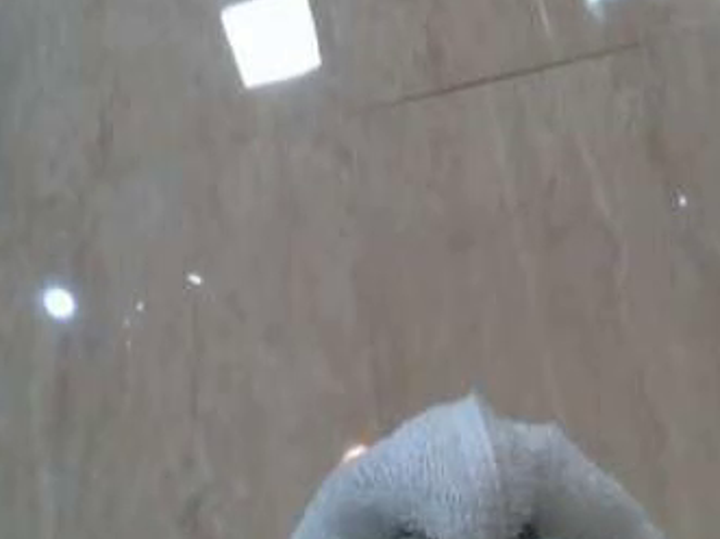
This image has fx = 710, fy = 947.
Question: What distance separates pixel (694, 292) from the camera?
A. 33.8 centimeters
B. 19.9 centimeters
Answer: A.

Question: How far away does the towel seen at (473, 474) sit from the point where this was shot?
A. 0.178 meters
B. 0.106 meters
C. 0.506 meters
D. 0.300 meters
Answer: A.

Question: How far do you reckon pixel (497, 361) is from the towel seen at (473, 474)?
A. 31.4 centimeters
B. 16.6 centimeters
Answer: B.

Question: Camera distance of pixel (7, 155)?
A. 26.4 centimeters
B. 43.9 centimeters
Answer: B.

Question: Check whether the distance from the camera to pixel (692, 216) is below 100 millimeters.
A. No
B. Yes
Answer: A.

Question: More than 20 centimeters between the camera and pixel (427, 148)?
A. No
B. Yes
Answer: B.

